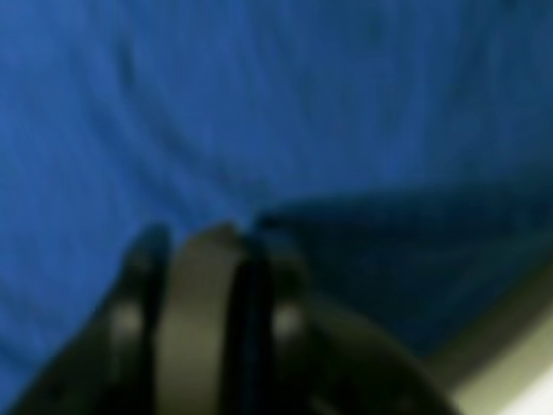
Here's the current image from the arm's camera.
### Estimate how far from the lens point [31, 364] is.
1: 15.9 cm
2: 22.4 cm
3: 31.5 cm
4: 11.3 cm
2

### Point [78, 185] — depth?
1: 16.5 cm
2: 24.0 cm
2

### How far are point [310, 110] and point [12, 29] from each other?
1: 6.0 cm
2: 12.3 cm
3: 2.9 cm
2

